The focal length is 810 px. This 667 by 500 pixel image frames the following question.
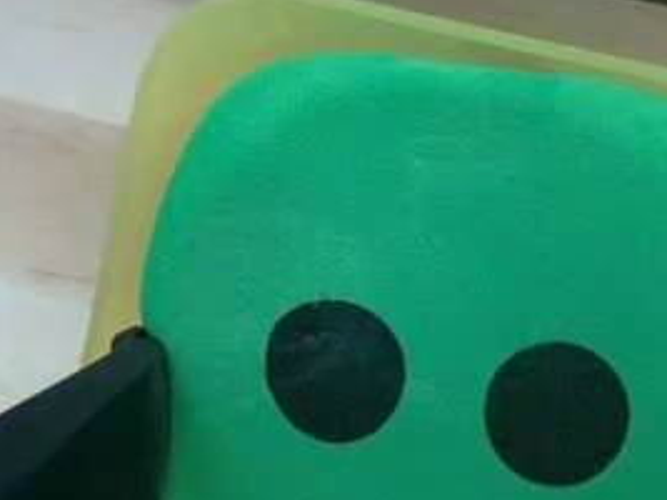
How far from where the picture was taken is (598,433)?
0.093m

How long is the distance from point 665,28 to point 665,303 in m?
0.095

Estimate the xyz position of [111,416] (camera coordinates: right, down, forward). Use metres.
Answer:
(-0.023, 0.017, 0.086)

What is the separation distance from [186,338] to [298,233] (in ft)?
0.063

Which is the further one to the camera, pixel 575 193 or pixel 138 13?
pixel 138 13

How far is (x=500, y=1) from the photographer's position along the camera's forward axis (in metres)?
0.172

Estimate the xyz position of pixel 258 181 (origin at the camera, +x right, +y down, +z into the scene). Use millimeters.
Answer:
(-9, -8, 101)

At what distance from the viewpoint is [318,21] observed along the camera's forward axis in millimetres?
179

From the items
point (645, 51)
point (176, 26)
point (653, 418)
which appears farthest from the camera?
point (176, 26)

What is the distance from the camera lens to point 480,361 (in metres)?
0.096

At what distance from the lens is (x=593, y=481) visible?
9.4 centimetres

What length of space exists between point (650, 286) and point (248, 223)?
1.91 inches

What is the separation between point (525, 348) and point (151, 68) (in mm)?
126

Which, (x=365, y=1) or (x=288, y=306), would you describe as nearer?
(x=288, y=306)

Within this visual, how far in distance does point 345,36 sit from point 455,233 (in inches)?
3.72

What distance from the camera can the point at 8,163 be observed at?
200 mm

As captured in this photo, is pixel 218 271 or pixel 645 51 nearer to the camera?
pixel 218 271

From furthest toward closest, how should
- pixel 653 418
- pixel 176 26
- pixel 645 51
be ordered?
pixel 176 26, pixel 645 51, pixel 653 418

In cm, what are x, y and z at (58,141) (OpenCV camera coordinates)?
(-6.4, -2.6, 19.7)

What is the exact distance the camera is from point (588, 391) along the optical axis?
93mm

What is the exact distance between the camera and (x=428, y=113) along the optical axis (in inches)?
3.84

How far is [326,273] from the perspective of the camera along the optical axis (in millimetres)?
99
